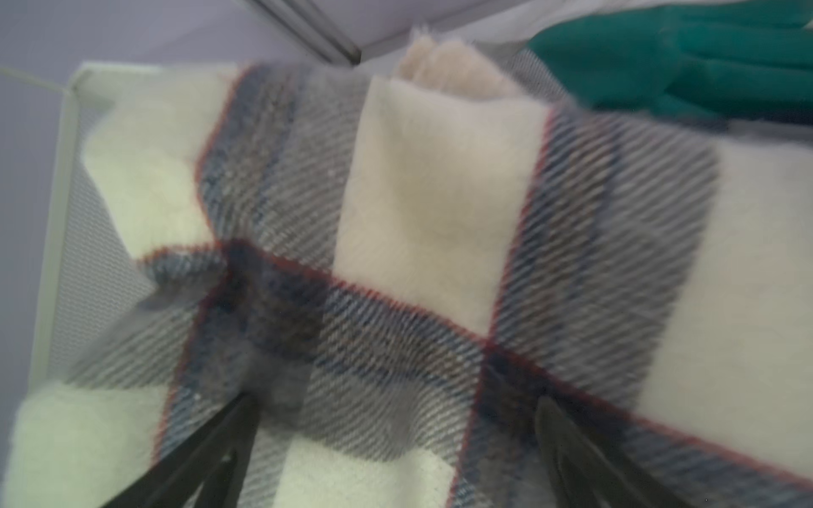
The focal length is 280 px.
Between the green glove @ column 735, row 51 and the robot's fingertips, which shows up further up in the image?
In the image, the green glove @ column 735, row 51 appears further up.
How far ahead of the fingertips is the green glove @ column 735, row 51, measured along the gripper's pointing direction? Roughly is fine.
0.14 m or so.
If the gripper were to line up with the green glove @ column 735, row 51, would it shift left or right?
That's right.
